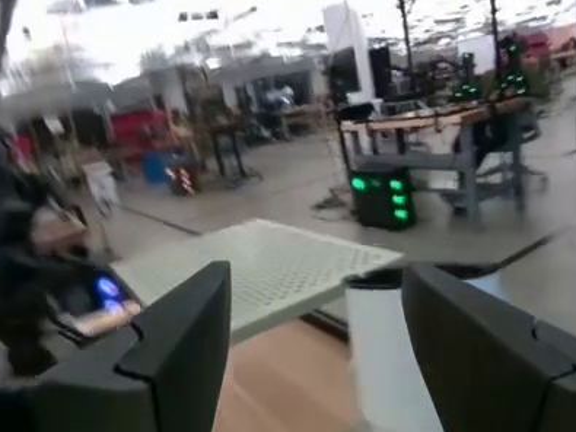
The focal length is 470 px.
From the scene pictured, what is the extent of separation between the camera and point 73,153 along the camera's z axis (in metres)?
4.856

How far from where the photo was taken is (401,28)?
3.850m

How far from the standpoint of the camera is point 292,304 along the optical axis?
1.327ft

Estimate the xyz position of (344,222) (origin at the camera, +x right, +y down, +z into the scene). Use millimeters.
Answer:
(459, 50, 3893)

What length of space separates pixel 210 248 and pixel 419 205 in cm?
347.7

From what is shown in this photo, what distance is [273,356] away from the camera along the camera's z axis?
624 mm

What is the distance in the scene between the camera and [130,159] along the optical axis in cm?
518.2

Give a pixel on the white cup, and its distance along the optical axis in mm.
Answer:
(397,351), 299 mm

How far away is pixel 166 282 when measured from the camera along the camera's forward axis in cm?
51.8

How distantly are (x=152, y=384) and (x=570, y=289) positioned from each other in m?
2.656

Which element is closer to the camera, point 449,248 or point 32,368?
point 32,368

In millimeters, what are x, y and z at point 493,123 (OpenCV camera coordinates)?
(1436, -650, 3327)

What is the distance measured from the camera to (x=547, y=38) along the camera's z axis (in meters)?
4.634

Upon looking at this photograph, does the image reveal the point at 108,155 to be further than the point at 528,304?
Yes

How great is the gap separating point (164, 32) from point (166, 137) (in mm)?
1118

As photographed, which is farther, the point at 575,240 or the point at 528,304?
the point at 575,240

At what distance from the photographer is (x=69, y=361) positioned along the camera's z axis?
0.203 feet

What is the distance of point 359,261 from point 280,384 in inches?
7.63
